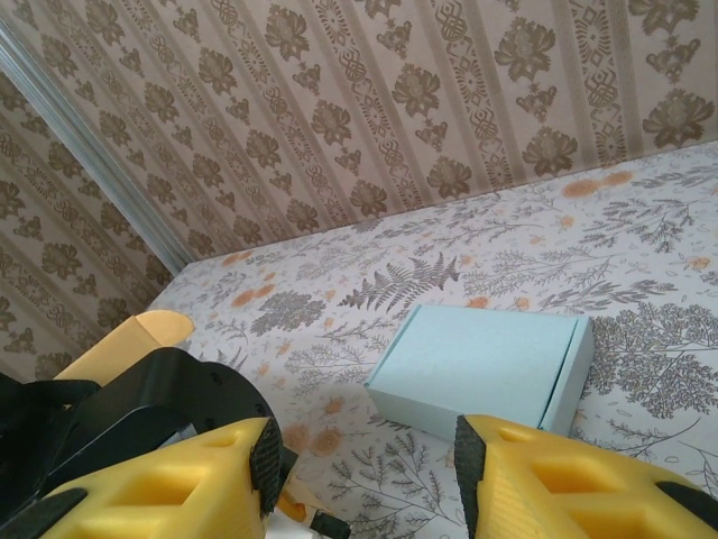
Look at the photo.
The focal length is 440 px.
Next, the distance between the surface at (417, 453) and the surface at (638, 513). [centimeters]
approx. 30.8 centimetres

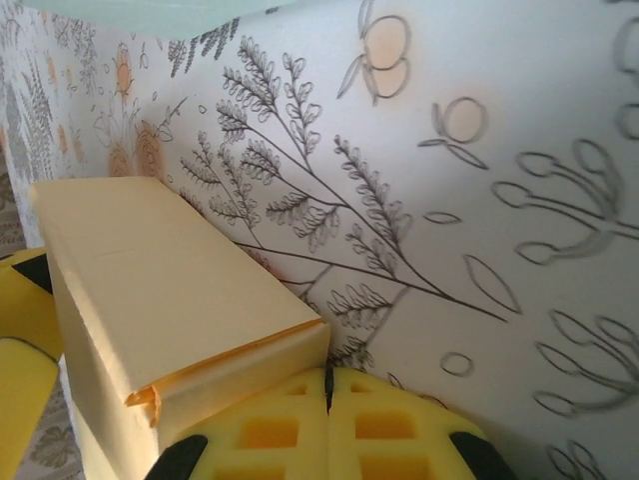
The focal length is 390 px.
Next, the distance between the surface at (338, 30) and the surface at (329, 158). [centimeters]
approx. 2.4 centimetres

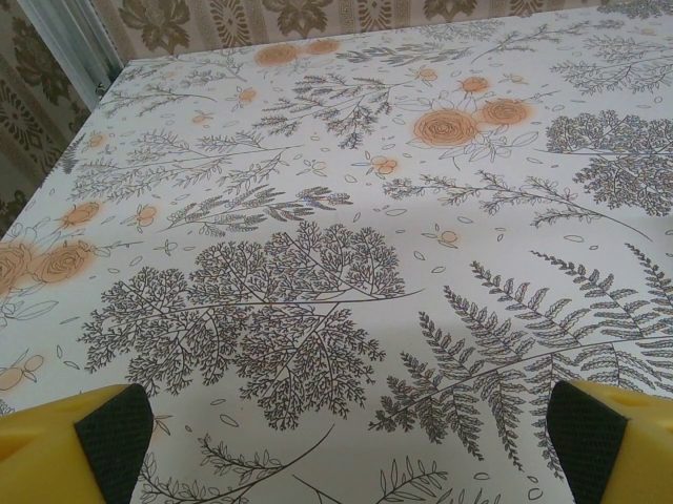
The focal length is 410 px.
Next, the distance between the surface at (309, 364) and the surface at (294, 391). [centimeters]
approx. 1.2 centimetres

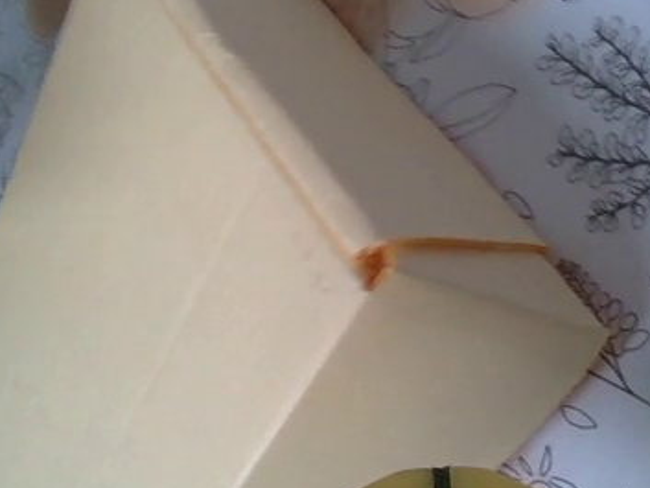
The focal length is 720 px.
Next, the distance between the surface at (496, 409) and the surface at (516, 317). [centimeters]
approx. 2.0 centimetres

